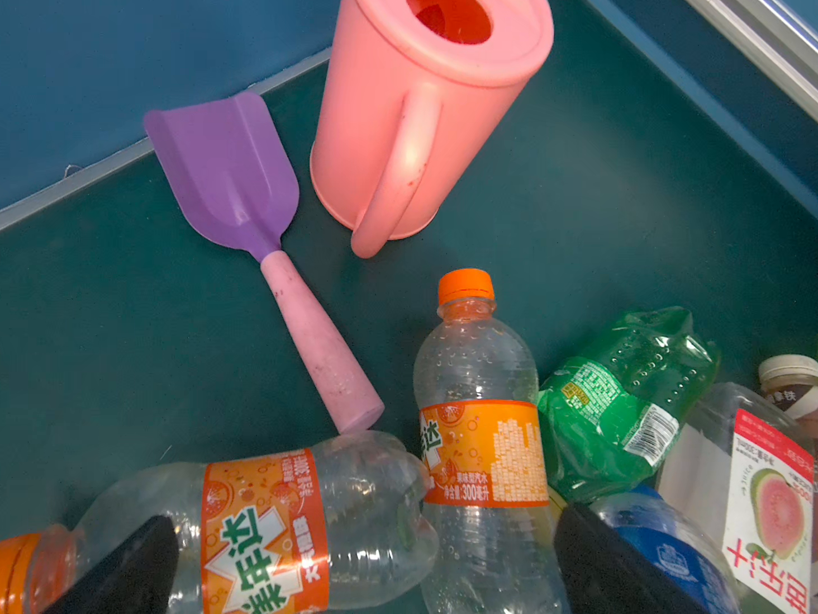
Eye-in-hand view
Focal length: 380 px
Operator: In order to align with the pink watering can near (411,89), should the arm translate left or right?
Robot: Right
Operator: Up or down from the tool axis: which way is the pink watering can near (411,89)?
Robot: Up
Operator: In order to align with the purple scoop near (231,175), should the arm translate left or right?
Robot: Left
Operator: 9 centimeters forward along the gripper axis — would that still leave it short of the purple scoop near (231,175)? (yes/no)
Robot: Yes
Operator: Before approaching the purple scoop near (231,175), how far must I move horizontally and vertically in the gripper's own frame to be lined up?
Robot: Left: 7.5 centimeters, then up: 5.6 centimeters
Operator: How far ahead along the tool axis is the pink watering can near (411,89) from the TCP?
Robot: Approx. 11.3 centimeters
